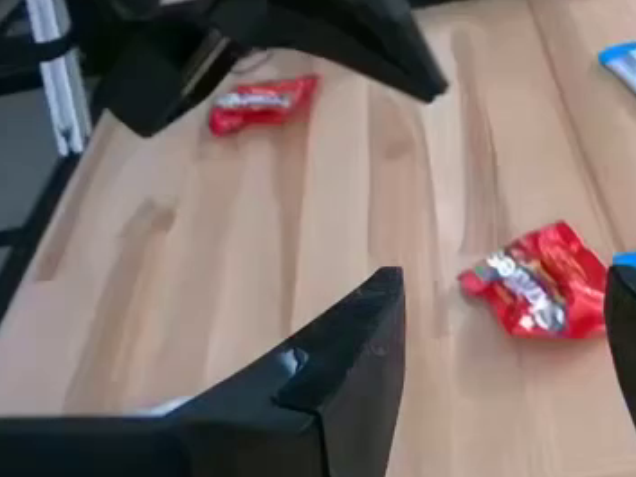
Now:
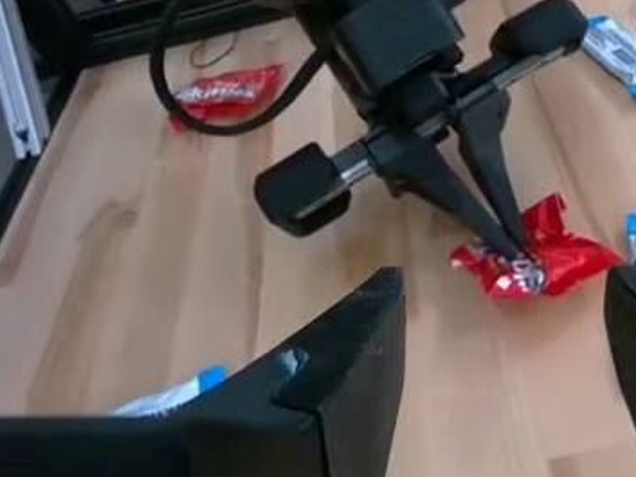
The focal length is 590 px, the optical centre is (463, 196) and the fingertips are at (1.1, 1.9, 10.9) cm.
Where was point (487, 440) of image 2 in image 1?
[510, 460]
